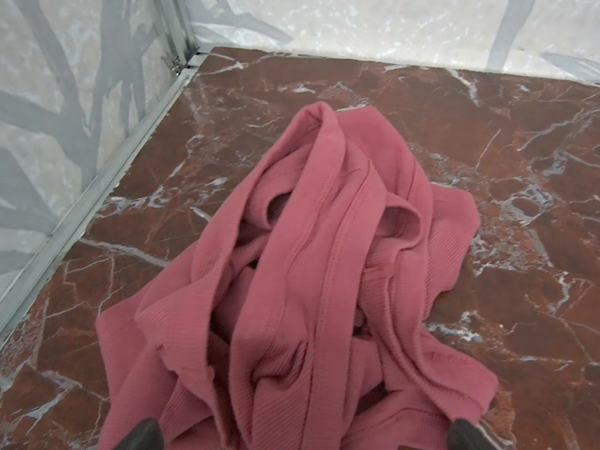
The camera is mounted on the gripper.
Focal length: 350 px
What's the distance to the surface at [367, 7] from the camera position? 39.9 centimetres.
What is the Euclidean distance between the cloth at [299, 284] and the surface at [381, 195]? 7.6 centimetres.
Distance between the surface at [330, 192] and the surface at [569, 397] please 17.7 centimetres.
